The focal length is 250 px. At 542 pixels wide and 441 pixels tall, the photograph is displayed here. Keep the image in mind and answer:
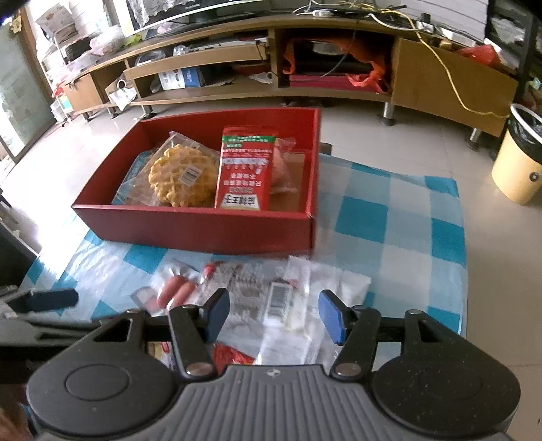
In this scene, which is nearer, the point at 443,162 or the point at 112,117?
the point at 443,162

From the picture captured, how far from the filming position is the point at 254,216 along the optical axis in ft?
0.63

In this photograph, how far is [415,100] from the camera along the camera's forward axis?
24.52 inches

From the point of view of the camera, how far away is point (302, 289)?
19.0cm

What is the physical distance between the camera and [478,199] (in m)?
0.59

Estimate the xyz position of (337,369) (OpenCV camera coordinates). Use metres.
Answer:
(0.016, 0.034, 0.057)

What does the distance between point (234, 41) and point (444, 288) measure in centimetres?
88.1

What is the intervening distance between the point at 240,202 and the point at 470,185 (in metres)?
0.77

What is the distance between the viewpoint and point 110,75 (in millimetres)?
1004

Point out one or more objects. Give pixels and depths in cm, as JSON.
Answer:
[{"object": "red packet", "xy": [244, 169], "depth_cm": 25.3}, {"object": "red box", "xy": [190, 231], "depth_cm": 22.5}, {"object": "waffle pack", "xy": [184, 179], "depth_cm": 26.2}]

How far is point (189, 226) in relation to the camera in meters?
0.22

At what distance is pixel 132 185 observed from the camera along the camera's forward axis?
0.25 m

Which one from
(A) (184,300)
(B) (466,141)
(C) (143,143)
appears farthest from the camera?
(B) (466,141)

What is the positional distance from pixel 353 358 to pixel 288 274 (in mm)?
143

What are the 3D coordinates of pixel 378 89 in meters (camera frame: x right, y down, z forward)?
(0.347, -0.487, 0.684)

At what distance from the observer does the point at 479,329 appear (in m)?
0.40

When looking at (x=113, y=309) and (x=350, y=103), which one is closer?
(x=113, y=309)

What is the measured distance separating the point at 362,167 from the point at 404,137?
61.3 centimetres
